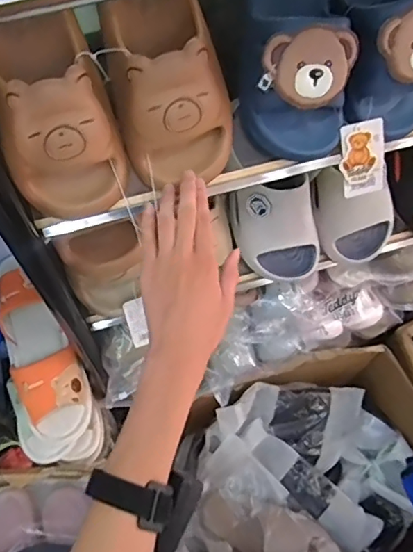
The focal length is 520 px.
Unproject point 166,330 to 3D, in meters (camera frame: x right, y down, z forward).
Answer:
(-0.038, 0.050, 0.483)

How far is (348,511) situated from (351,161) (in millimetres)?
793

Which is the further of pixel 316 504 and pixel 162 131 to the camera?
pixel 316 504

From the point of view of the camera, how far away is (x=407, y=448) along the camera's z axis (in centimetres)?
114.5

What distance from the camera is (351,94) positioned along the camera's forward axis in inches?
22.06

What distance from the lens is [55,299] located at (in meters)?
0.635

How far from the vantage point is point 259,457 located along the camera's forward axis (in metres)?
1.090

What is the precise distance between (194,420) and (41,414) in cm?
55.3

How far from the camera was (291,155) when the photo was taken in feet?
1.861

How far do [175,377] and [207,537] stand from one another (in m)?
0.793

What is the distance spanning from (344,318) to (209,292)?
54.8cm

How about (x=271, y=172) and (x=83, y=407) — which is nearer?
(x=271, y=172)

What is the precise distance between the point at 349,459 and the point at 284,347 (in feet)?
1.376

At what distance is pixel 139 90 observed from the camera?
476 mm

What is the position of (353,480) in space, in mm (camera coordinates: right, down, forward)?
(321, 447, 1189)

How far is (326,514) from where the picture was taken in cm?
109.3

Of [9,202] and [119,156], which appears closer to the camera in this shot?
[9,202]

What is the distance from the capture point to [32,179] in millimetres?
510

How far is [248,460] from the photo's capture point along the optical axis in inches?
43.33

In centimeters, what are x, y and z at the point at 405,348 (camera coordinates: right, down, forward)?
(41.3, 15.0, 112.5)

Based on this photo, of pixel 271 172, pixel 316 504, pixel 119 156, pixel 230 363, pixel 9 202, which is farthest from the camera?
pixel 316 504

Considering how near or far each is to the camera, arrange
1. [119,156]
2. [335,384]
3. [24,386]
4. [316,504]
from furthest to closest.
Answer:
[335,384], [316,504], [24,386], [119,156]

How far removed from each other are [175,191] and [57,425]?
0.492m
